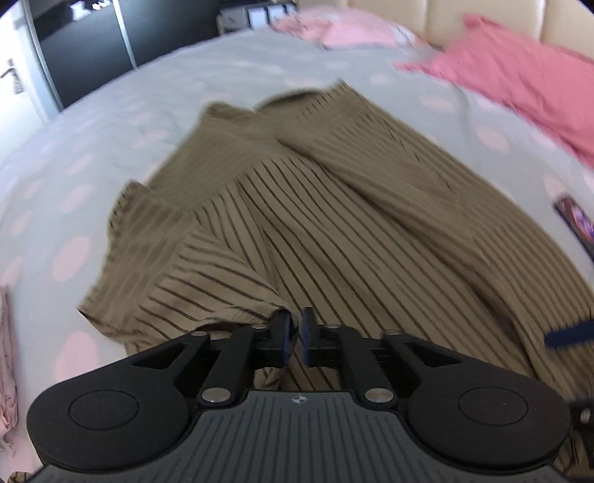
Prompt: distance from camera to the surface at 377,221 (inches)? Leave out the unit.
Response: 10.0

Prompt: depth of the surface at 356,211
Measure in inches. Leave out the unit.
Response: 10.4

Prompt: Of the surface at 382,39 and the surface at 243,45, which has the smaller depth?
Response: surface at 382,39

Prompt: From where this photo was taken, how far away is the surface at 461,42 (inches)? Leave out the unit.
Response: 20.5

Prompt: Need depth of the surface at 381,223 from the camera. Measure in inches. Leave out the unit.
Response: 10.0

Prompt: Measure the surface at 381,223 to the surface at 461,42, straight line. Measure in inches. Leave out the unit.
Response: 28.9

Prompt: How far away does the surface at 258,227 sit from the point where this was shot (inches)? Leave out the unit.
Response: 10.1

